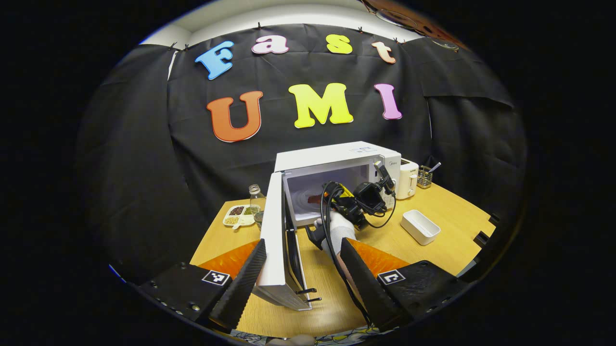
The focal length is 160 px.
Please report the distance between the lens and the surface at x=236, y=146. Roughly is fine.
70cm.
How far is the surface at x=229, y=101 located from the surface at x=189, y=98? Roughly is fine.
26cm.
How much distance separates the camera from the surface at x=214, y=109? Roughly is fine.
62cm.
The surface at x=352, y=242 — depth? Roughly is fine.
13cm.
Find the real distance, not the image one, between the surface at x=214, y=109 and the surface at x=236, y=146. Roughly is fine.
26cm.
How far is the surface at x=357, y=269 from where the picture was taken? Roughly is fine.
9cm.
